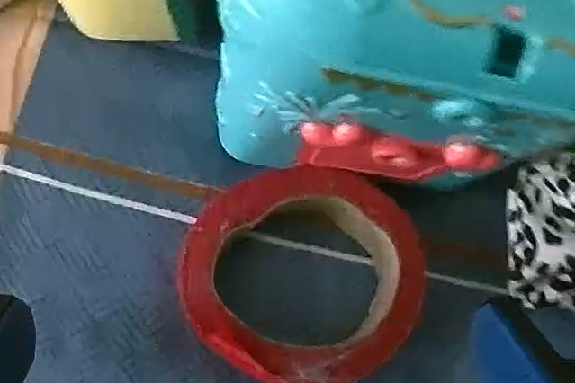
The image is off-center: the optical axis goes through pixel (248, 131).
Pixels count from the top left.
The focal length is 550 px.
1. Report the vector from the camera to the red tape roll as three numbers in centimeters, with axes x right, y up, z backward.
2.2, -1.1, -12.8
